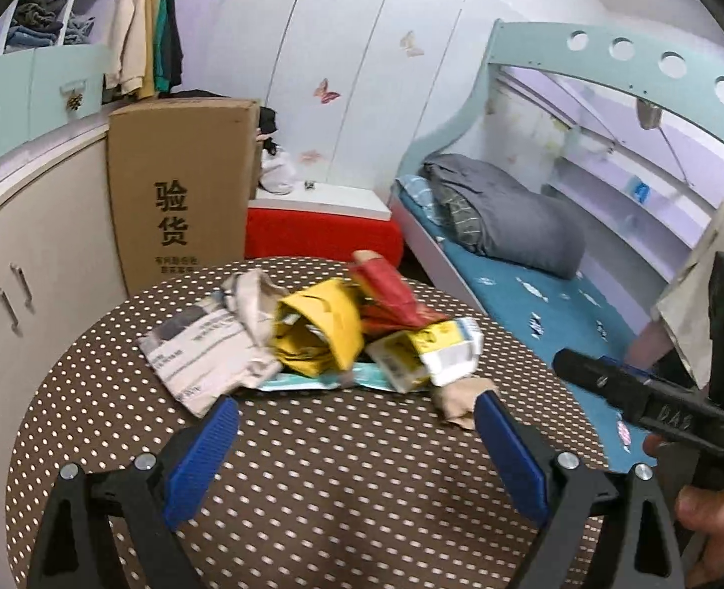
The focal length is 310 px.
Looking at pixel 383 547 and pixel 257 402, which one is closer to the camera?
pixel 383 547

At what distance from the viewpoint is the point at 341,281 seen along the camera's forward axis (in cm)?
27.5

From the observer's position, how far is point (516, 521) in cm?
17.1

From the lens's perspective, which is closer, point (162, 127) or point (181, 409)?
point (181, 409)

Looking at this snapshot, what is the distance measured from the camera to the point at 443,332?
24.6 cm

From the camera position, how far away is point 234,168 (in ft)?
2.537

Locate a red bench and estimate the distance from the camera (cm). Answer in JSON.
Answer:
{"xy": [323, 233], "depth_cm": 139.2}

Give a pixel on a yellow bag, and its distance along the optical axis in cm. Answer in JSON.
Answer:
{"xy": [320, 328], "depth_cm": 20.3}

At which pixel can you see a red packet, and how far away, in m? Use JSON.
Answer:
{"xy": [388, 293], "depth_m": 0.233}

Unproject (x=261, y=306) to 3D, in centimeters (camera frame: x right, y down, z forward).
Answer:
(-8.8, 1.0, 25.6)

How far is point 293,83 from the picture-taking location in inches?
47.42

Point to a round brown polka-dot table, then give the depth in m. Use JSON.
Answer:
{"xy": [303, 477], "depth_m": 0.174}

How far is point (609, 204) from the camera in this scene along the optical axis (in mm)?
1418

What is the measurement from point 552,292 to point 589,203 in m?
0.914

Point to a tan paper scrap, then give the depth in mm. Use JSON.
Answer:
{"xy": [457, 403], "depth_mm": 233}

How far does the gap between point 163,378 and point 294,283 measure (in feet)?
0.588

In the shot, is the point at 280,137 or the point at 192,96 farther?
the point at 280,137

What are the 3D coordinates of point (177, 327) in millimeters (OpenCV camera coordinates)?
(-157, 26, 226)

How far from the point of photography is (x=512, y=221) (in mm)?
1228

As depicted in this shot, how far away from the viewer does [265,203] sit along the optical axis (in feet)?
4.164

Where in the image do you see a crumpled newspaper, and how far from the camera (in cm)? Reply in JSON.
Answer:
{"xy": [203, 348], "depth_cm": 21.1}

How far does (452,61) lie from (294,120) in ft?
3.029

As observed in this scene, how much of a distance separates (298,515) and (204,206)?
0.892 m
